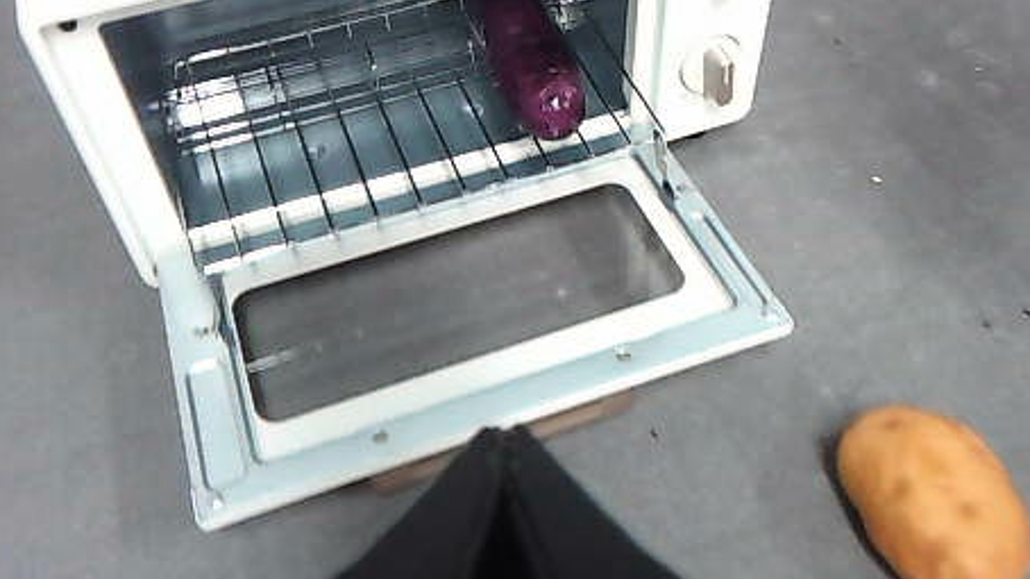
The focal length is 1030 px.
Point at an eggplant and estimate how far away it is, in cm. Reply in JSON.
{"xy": [538, 71], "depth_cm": 53.2}
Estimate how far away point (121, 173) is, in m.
0.489
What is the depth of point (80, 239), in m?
0.621
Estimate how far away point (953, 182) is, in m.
0.616
